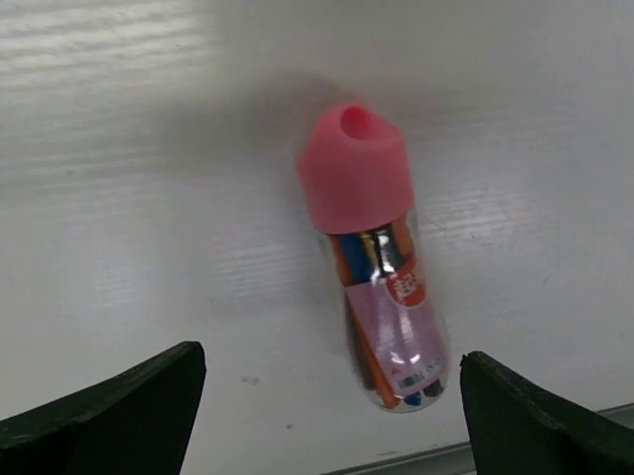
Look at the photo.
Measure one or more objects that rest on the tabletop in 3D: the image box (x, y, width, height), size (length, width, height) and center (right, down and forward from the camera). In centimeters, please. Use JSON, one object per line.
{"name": "pink pencil bottle", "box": [297, 104, 152, 308], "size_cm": [12.8, 4.4, 4.5], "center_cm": [2.6, 1.0, 20.5]}

